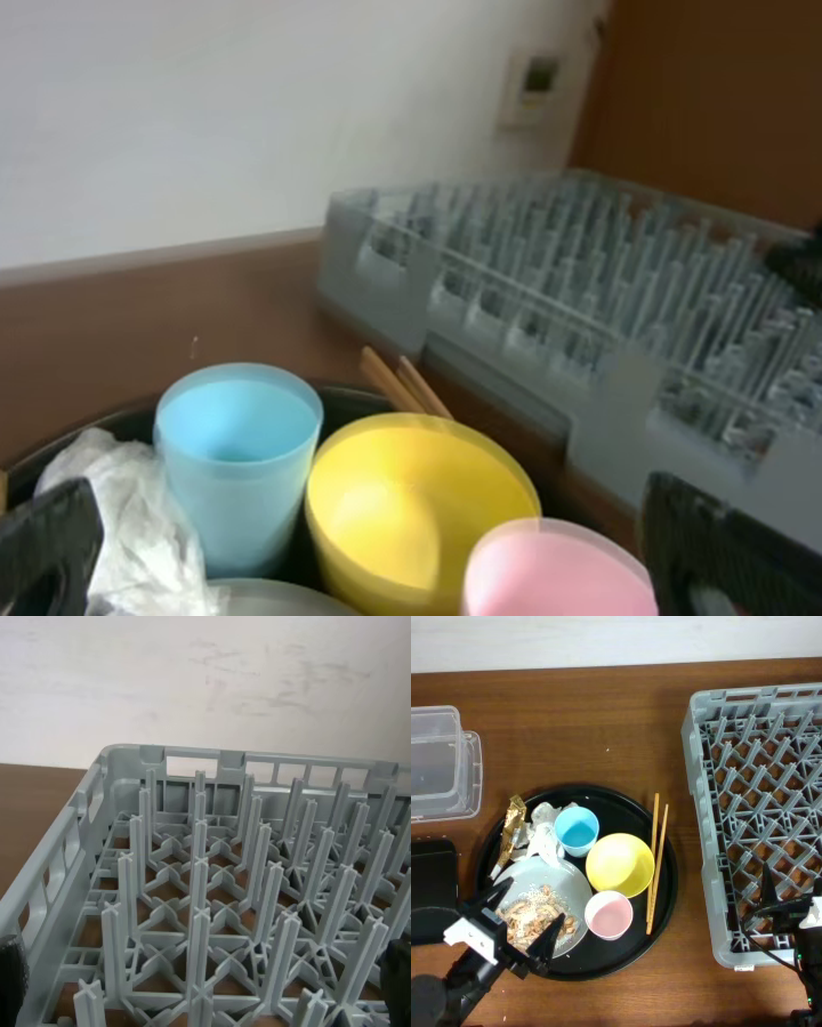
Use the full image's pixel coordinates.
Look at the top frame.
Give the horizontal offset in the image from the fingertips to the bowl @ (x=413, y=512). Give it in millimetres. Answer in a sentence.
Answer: Measured sideways from the fingers, the position of the bowl @ (x=413, y=512) is 23 millimetres to the right.
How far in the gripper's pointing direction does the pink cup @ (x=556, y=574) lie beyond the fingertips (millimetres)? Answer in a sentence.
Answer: The forward offset of the pink cup @ (x=556, y=574) from the gripper's fingertips along the approach axis is 83 millimetres.
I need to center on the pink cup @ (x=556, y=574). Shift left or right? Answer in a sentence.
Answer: To line up with the pink cup @ (x=556, y=574), the gripper must shift right.
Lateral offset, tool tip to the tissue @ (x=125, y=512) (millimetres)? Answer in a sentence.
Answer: In the left-right direction, the tissue @ (x=125, y=512) is displaced from the claw by 110 millimetres to the left.
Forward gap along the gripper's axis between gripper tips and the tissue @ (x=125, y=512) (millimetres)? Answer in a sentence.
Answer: Ignoring sideways offset, the tissue @ (x=125, y=512) is ahead of the fingertips along the approach axis by 110 millimetres.
